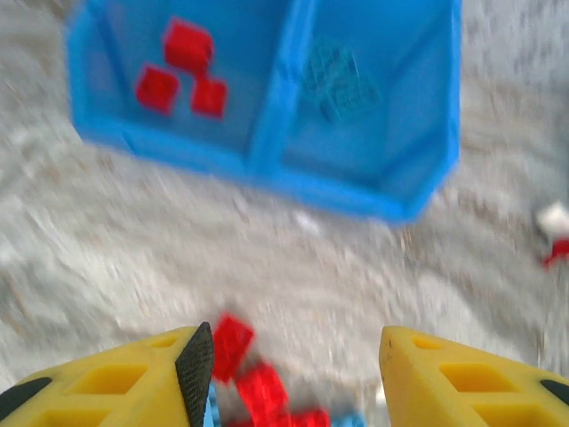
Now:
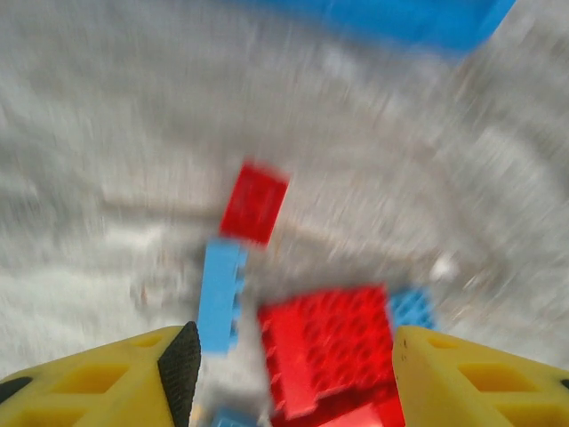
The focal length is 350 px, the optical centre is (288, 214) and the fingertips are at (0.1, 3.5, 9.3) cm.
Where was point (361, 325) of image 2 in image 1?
out of view
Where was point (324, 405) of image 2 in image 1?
out of view
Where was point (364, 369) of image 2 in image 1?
out of view
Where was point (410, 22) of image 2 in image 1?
[361, 199]
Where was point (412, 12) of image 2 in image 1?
[361, 194]
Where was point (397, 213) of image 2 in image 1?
[348, 345]
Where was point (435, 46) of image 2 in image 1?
[380, 216]
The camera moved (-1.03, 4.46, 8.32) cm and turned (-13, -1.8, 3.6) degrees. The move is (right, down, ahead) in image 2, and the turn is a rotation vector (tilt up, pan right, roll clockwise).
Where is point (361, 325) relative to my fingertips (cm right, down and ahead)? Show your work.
In image 1: out of view, so can't triangulate
Estimated depth ~ 22.9 cm
Right of the camera = (x - centre x) * depth / focal length = (361 - 288) * 22.9 / 350 = 4.8 cm
Down from the camera = (y - centre y) * depth / focal length = (325 - 214) * 22.9 / 350 = 7.3 cm
From the fingertips = (right, down, depth) - fingertips = (4.8, 7.3, 22.9) - (0.1, 3.5, 9.3) = (4.7, 3.8, 13.6) cm
Would the fingertips close on that exact spot? no
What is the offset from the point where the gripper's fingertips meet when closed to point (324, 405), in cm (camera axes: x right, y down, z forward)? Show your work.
In image 1: out of view, so can't triangulate
Estimated depth ~ 22.4 cm
Right of the camera ~ 2.3 cm
Down from the camera ~ 12.4 cm
From the fingertips = (right, down, depth) - fingertips = (2.3, 12.4, 22.4) - (0.1, 3.5, 9.3) = (2.2, 8.9, 13.1) cm
Would the fingertips close on that exact spot? no
